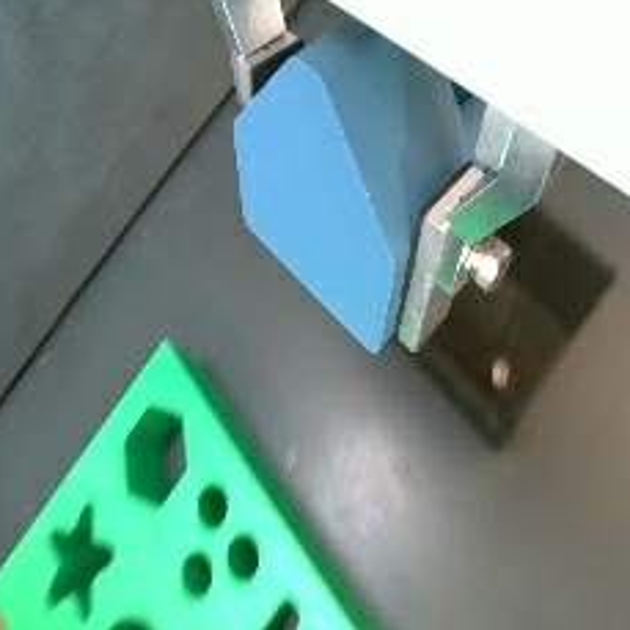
Measured in 3D, the distance from the spot at pixel [292, 89] to the spot at pixel [403, 136] is 3.2 cm.
The spot at pixel [20, 606] lies at a distance from the spot at pixel [34, 458] of about 11.2 cm.
Between the spot at pixel [171, 166] and the spot at pixel [493, 518], the distance is 35.2 cm.
The depth of the spot at pixel [493, 518] is 27.2 cm.
The z-distance from the camera to the spot at pixel [20, 606] is 29.1 cm.
Between the spot at pixel [251, 290] and the spot at pixel [292, 89], the one lying at greater depth is the spot at pixel [251, 290].
Along the camera's viewing axis, the spot at pixel [171, 166] is 41.2 cm out.
In camera coordinates, the spot at pixel [403, 136] has a depth of 12.1 cm.
